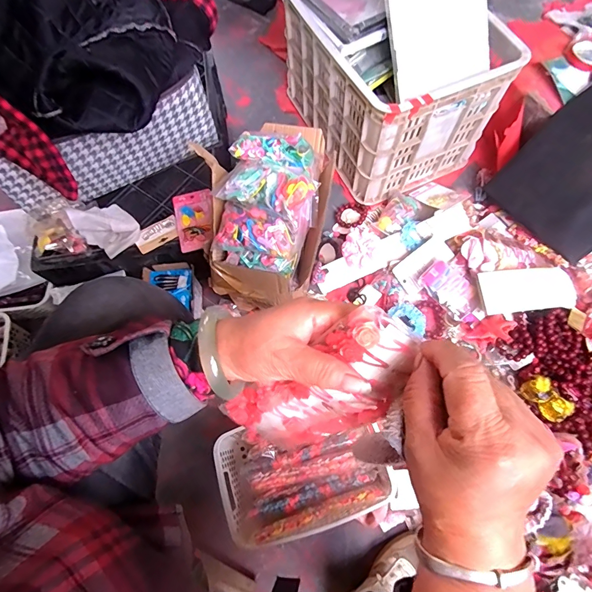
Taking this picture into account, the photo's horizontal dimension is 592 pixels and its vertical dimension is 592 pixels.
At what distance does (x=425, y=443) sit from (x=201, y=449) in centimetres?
64.9

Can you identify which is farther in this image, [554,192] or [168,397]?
[554,192]

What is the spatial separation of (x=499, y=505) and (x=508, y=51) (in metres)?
0.91

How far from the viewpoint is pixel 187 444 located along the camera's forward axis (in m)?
0.74

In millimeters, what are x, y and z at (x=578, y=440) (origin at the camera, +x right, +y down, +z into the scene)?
(530, 272, 690)

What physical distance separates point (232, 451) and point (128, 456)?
1.239 ft

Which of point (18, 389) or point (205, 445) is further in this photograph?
point (205, 445)

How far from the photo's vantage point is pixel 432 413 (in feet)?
0.69

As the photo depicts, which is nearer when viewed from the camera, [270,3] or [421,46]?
[421,46]

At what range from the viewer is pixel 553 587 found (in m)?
0.59

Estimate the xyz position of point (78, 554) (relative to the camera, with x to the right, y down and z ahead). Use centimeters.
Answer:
(-13.1, 15.5, 22.0)

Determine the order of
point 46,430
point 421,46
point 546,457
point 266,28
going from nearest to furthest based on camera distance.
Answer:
1. point 546,457
2. point 46,430
3. point 421,46
4. point 266,28

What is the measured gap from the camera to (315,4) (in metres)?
0.79

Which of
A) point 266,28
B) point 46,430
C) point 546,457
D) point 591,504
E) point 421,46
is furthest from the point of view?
point 266,28

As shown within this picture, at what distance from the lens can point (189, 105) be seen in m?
0.67

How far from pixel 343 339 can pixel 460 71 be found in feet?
2.58

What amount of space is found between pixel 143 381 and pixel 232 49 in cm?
121.3

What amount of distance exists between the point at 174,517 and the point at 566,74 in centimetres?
118.9

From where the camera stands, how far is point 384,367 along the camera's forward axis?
254mm

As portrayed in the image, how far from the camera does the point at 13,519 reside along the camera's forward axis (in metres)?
0.22

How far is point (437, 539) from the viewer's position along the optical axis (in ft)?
0.68

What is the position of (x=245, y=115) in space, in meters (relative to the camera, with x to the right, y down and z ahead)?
(-0.151, -0.541, 1.098)

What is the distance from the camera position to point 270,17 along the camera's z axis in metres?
1.27
